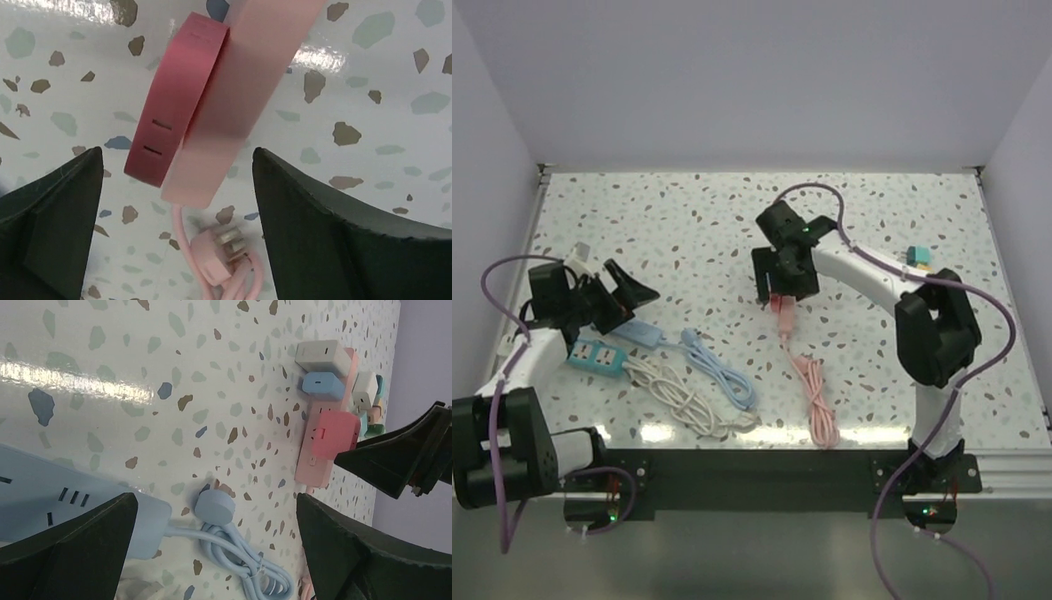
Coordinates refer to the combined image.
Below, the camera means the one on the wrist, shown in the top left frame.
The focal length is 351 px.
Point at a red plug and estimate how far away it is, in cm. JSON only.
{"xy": [173, 101], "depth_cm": 12.3}
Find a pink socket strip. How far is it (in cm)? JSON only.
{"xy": [279, 30], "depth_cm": 13.4}
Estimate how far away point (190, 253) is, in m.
0.254
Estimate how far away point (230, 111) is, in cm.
15.5
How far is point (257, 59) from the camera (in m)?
0.141
